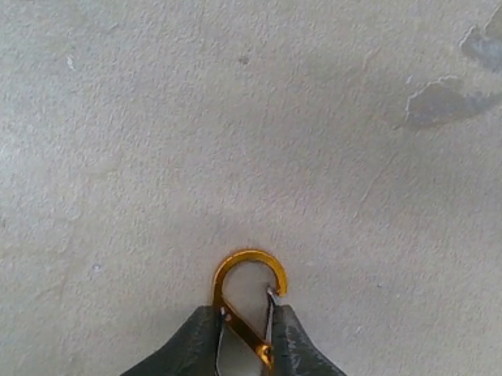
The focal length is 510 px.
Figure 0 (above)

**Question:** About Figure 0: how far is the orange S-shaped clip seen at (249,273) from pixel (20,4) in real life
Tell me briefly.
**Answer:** Best guess: 10 centimetres.

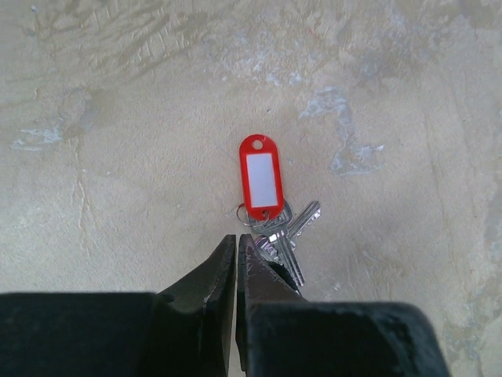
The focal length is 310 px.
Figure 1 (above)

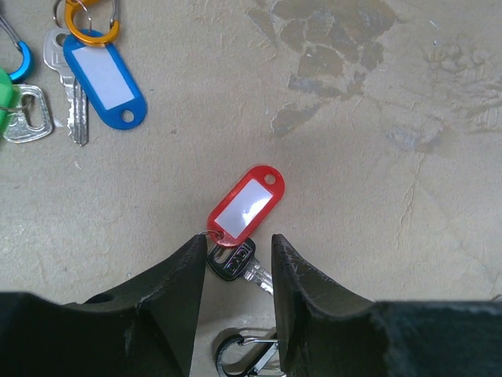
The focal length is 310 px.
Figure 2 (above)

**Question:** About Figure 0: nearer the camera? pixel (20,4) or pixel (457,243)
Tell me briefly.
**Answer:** Pixel (20,4).

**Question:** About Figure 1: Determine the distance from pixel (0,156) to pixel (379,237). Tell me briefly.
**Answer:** About 21 centimetres.

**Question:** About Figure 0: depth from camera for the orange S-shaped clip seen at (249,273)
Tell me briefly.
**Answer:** Approximately 15 centimetres.

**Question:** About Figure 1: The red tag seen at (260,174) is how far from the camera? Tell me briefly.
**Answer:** That's 17 centimetres.

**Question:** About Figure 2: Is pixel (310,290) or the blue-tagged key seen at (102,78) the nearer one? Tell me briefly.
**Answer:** Pixel (310,290) is closest.

